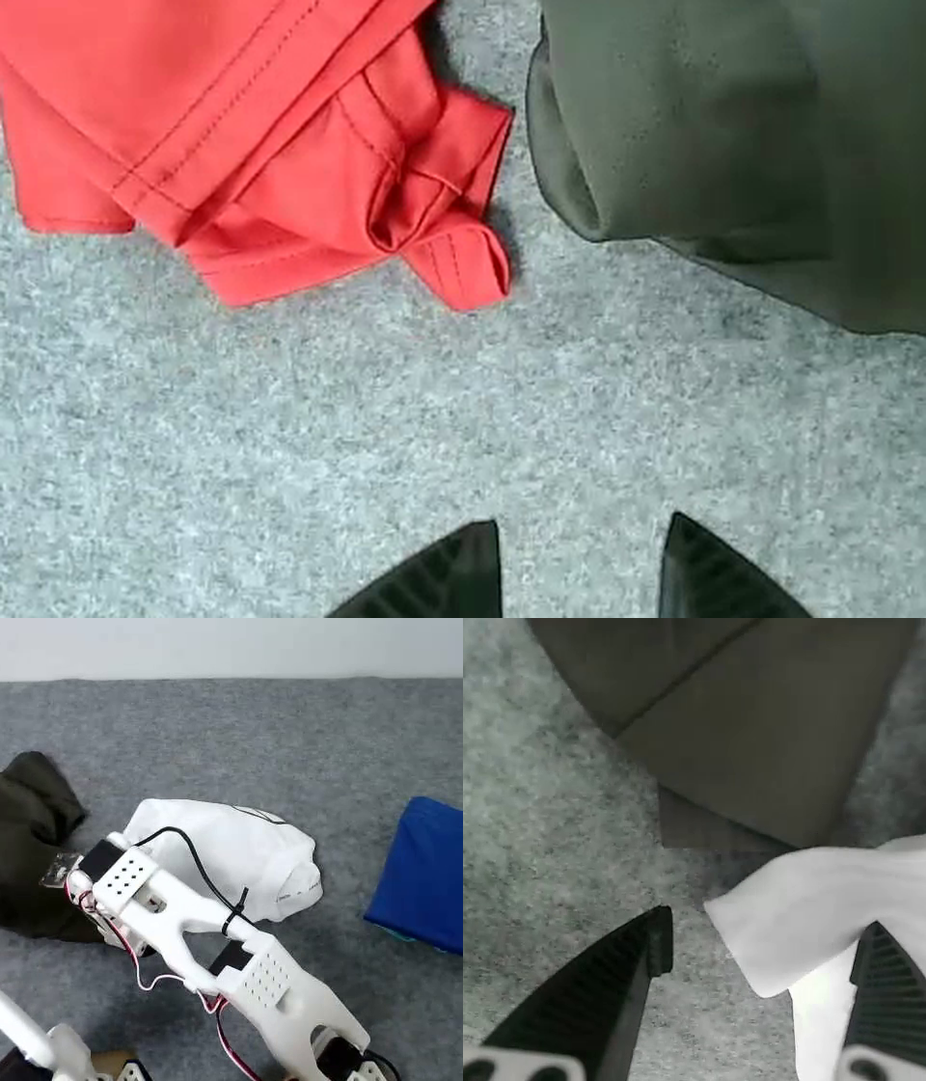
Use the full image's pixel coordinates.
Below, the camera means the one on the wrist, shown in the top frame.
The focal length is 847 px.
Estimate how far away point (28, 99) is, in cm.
20.4
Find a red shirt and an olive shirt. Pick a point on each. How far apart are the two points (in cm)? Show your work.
Red shirt: pixel (251, 100), depth ≈ 20.7 cm
Olive shirt: pixel (851, 117), depth ≈ 15.3 cm
Offset across the image ≈ 12.8 cm
Depth offset = 20.7 − 15.3 = 5.4 cm
Straight-line distance = √(offset across the image² + depth offset²) = √(12.8² + 5.4²) = 13.9 cm
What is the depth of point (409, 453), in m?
0.243
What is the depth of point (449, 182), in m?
0.213
